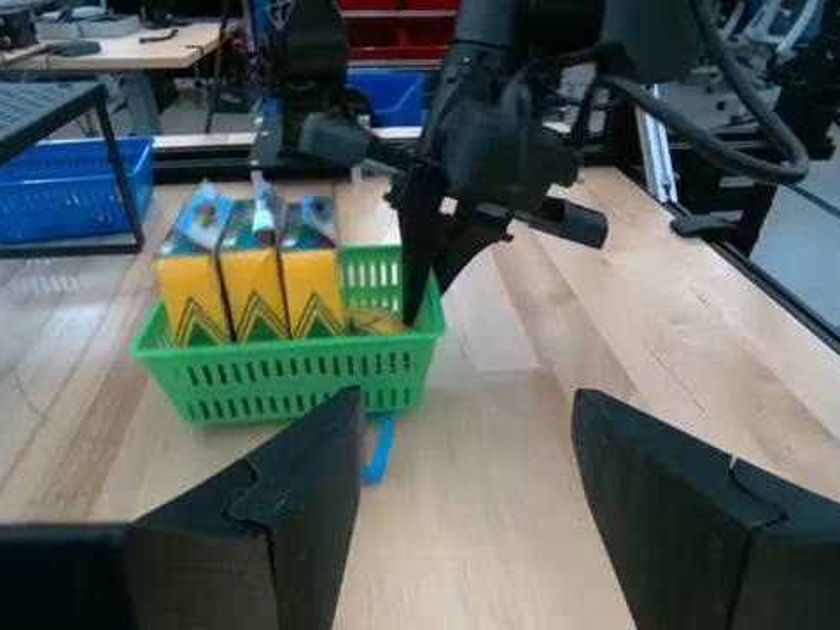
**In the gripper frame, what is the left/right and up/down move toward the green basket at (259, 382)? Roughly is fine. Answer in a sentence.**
The gripper should go 9 centimetres left and 7 centimetres down.

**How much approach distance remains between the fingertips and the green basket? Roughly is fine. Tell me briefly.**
Approximately 16 centimetres.

